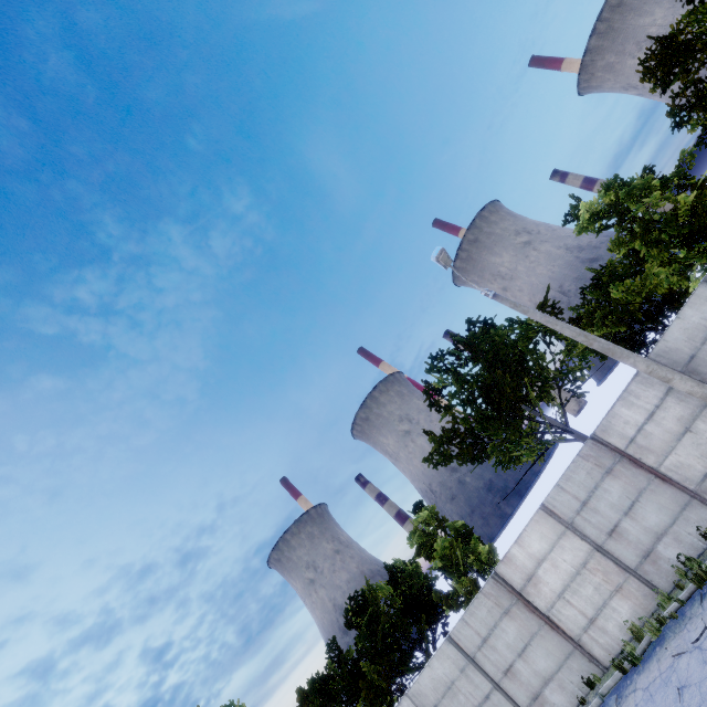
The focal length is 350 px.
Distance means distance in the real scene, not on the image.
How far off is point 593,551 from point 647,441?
3.84 meters

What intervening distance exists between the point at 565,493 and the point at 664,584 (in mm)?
3236

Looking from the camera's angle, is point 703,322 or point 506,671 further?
point 506,671

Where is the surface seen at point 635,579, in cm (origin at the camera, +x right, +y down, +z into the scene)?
(842, 674, 1055)

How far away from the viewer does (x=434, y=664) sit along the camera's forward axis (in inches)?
500

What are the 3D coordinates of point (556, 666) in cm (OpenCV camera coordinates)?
(638, 985, 1112)

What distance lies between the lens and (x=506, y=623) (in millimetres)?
11852

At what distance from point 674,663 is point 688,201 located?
13.3 m

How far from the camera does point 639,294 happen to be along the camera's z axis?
14297 mm

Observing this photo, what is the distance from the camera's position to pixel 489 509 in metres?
74.2

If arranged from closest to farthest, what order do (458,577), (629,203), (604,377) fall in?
(629,203) → (458,577) → (604,377)

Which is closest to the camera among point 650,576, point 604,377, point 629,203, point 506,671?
point 650,576

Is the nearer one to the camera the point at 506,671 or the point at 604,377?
the point at 506,671

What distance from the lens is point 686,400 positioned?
1055 centimetres

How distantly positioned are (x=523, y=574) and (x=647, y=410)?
6710 millimetres

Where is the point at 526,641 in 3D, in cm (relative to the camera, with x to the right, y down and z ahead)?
(565, 940, 1155)

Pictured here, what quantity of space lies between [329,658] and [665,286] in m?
23.7

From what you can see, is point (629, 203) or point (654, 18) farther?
point (654, 18)

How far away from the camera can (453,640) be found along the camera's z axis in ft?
41.0

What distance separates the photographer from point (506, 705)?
456 inches

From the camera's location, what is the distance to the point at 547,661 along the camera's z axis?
11234 mm

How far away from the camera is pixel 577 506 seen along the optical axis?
11.5m

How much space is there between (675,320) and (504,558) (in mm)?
9496
